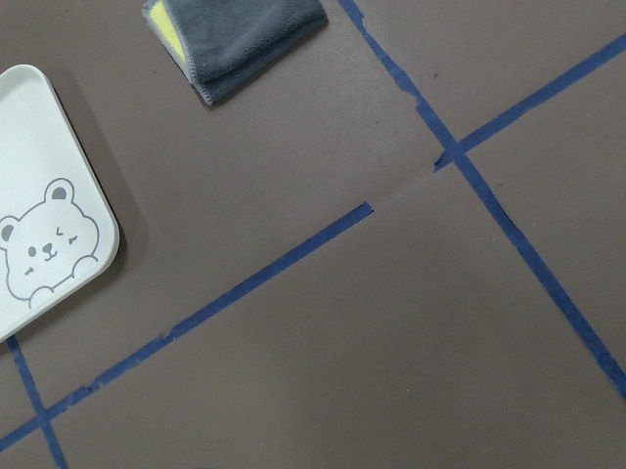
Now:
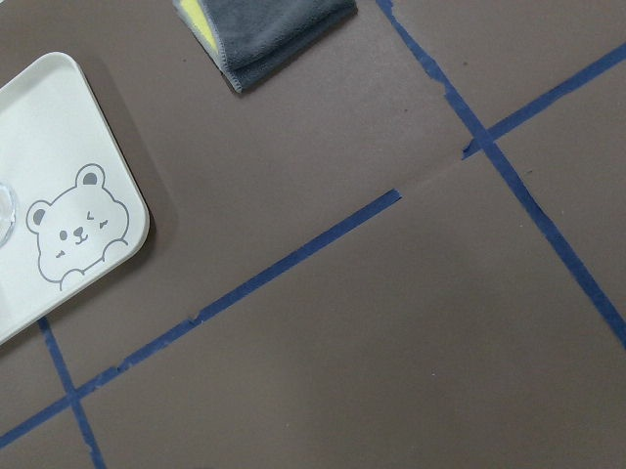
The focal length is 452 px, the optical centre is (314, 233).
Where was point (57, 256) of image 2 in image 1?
[26, 273]
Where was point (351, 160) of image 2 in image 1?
[323, 173]
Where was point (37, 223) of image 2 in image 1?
[5, 239]
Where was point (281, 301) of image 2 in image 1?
[254, 317]
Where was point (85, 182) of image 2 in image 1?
[54, 196]
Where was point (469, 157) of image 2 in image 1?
[440, 170]
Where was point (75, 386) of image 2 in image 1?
[45, 407]
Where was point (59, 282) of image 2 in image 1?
[28, 300]
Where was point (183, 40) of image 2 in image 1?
[153, 52]
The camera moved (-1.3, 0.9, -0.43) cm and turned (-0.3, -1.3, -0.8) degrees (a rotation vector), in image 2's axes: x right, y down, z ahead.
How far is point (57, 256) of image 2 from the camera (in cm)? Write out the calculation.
Match in image 1: (26, 273)
Lens distortion: small
Corrected for the turn = (26, 273) rotated by (0.3, 1.3, 0.8) degrees = (40, 266)
Parallax in x = 40 - 57 = -17 px
Pixels from centre = 40 - 314 = -274 px
Depth = (focal length * move right - pixels from centre * move ahead) / parallax = (452 * (-1.3) - (-274) * (-0.43)) / (-17) = (-587.6 - 117.82) / (-17) = -705.42 / (-17) = 41.5 cm
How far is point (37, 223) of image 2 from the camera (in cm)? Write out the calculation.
Match in image 1: (5, 239)
Lens distortion: small
Corrected for the turn = (5, 239) rotated by (0.3, 1.3, 0.8) degrees = (20, 232)
Parallax in x = 20 - 37 = -17 px
Pixels from centre = 20 - 314 = -294 px
Depth = (focal length * move right - pixels from centre * move ahead) / parallax = (452 * (-1.3) - (-294) * (-0.43)) / (-17) = (-587.6 - 126.42) / (-17) = -714.02 / (-17) = 42.0 cm
